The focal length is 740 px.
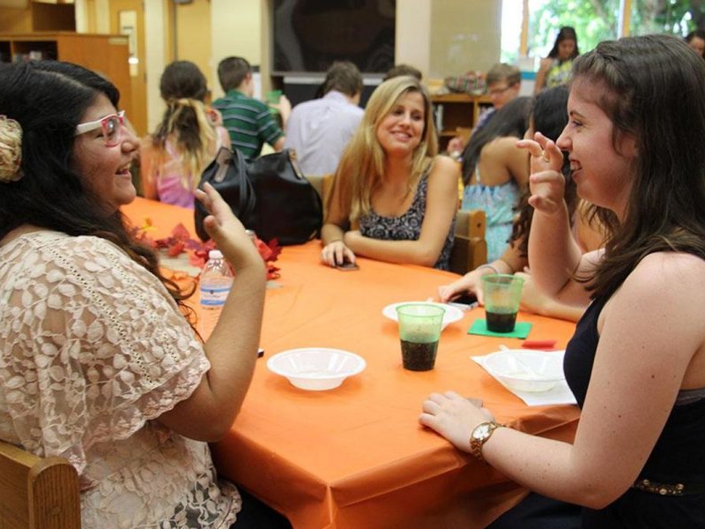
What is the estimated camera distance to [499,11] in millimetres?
8601

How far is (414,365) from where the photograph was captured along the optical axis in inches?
63.6

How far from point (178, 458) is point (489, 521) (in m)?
0.61

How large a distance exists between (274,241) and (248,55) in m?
7.71

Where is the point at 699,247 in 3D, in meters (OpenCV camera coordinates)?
(0.51, -0.03, 1.09)

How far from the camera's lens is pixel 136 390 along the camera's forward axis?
3.72 ft

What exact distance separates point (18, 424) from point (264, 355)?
665mm

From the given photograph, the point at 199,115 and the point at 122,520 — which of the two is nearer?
the point at 122,520

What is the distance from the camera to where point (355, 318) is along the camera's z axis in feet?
6.63

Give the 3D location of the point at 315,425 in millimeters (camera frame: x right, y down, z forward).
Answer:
(-68, 294, 1353)

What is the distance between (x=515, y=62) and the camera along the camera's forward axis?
329 inches

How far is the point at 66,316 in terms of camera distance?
43.0 inches

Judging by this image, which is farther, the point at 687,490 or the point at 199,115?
the point at 199,115

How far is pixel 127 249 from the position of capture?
1.28 m

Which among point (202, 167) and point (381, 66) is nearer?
point (202, 167)

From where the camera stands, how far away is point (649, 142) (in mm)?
1137

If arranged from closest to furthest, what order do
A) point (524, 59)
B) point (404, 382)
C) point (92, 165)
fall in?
point (92, 165)
point (404, 382)
point (524, 59)

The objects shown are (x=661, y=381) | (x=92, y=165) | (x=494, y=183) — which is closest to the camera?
(x=661, y=381)

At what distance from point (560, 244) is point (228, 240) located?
2.60 feet

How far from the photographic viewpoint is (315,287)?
236 cm

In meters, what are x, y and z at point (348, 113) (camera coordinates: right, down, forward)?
(-0.03, -1.02, 5.00)

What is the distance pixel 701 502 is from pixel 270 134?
14.9 feet

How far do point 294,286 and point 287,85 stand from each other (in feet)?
24.3
